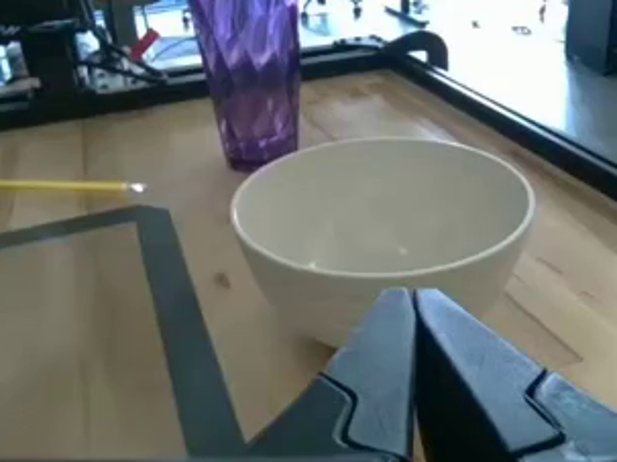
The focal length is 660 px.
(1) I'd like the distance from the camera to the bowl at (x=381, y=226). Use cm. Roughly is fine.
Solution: roughly 39 cm
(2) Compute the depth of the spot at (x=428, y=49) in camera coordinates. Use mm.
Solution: roughly 766 mm
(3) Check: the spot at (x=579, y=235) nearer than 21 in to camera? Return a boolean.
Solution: true
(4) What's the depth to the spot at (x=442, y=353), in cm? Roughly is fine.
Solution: roughly 8 cm
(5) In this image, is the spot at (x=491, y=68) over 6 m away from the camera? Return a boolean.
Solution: false
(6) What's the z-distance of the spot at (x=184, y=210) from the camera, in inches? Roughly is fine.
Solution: roughly 20 in
